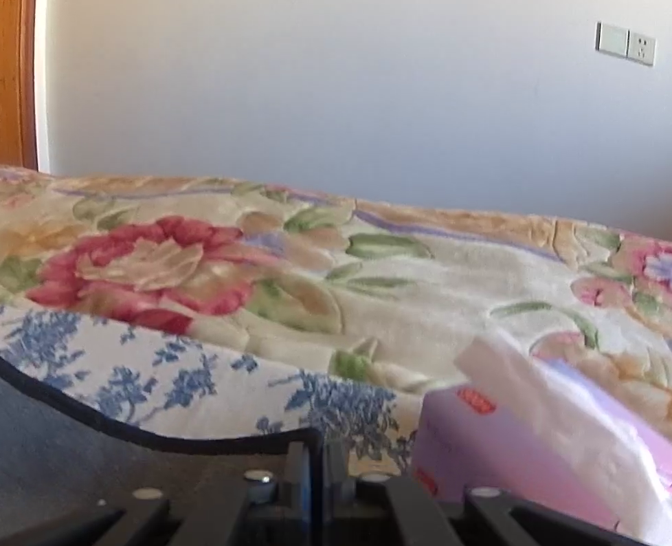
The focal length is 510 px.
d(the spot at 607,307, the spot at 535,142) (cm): 93.6
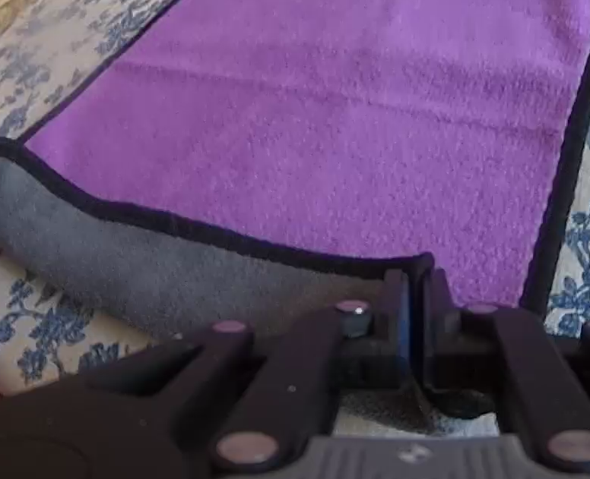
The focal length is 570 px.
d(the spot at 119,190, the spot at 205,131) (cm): 5.2
